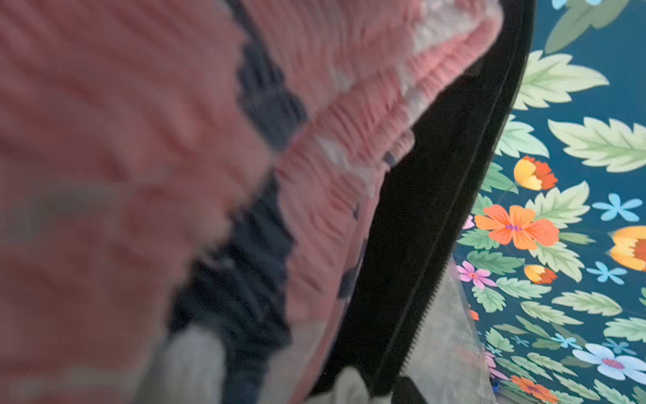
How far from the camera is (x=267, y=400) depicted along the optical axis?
2.75 inches

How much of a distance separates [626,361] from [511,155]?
13.46 inches

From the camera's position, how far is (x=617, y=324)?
36.2 cm

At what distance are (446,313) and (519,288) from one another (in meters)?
0.10

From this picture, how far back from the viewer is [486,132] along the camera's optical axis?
15.4 centimetres

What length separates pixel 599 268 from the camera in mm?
321

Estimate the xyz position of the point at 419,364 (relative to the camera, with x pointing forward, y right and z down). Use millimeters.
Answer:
(390, 120, 189)

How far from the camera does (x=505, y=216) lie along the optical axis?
34.5 cm

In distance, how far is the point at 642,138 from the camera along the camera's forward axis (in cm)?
22.0

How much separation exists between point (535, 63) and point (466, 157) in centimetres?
13.8

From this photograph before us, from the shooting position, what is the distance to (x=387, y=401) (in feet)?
0.31

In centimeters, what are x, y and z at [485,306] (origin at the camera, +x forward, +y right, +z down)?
(49.9, 26.0, 15.6)

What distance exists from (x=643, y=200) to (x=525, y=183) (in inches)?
3.31

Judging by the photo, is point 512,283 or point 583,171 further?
point 512,283

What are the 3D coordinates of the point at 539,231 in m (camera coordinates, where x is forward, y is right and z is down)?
(0.334, 0.232, 0.031)

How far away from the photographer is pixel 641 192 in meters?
0.25

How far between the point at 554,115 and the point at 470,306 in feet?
1.23

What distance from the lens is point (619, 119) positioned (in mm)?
220

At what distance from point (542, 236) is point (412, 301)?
0.30m
